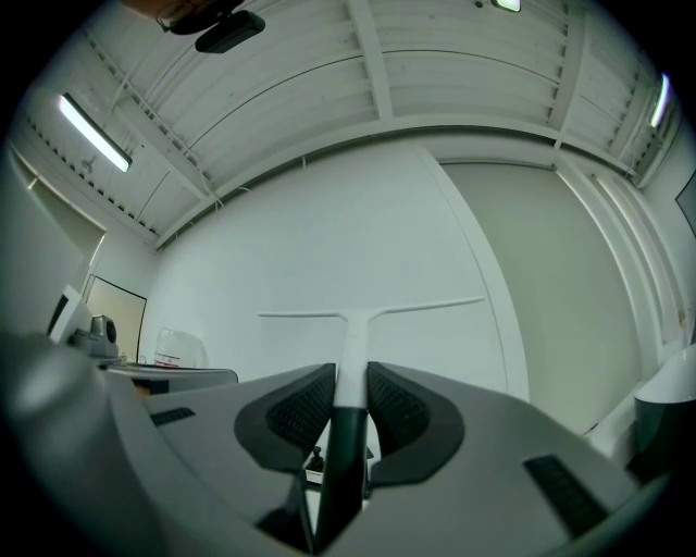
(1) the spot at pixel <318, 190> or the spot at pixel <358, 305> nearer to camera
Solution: spot at pixel <358, 305>
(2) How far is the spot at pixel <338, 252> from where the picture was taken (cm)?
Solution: 72.1
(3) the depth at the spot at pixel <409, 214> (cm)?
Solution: 70.3
